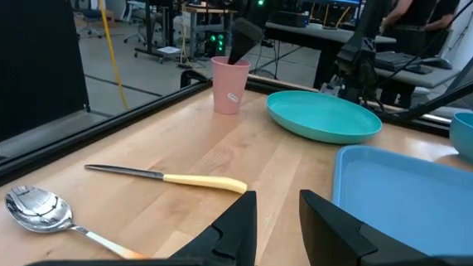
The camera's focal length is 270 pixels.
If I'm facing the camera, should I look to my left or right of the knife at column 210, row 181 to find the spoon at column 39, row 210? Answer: Right
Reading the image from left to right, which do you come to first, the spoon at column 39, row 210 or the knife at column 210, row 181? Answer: The spoon
